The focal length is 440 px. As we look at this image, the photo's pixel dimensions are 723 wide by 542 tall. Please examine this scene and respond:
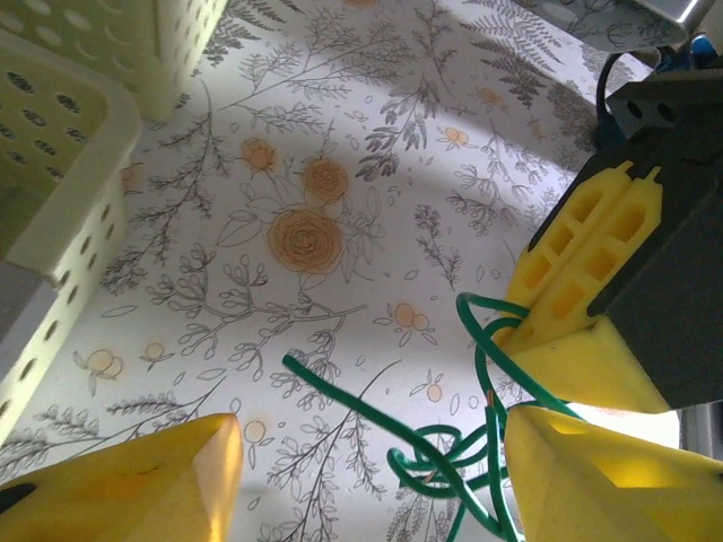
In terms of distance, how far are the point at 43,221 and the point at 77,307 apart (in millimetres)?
73

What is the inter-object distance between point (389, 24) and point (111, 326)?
0.28 metres

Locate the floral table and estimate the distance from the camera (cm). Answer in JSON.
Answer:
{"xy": [339, 169], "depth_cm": 25.6}

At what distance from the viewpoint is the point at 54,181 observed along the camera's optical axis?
0.605ft

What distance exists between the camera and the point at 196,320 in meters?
0.20

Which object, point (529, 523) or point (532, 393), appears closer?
point (529, 523)

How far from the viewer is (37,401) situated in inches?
6.55

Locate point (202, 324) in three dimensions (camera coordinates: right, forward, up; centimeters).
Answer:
(-7.3, 19.7, -2.4)

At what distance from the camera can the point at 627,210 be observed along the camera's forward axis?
10.8 centimetres

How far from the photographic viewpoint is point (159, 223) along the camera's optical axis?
0.684 ft

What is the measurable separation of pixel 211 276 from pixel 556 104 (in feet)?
0.99

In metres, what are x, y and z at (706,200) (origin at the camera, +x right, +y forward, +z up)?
(0.069, 0.089, 0.015)

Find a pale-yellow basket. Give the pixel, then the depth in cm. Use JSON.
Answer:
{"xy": [68, 226], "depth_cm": 11.5}

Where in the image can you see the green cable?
(339, 395)

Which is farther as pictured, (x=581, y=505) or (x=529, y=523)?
(x=529, y=523)

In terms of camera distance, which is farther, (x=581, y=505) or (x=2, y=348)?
(x=2, y=348)

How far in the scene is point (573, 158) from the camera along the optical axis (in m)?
0.33

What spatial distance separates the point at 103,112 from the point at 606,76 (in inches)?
12.88

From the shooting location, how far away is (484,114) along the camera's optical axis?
31.8 centimetres

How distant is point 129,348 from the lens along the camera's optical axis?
184mm
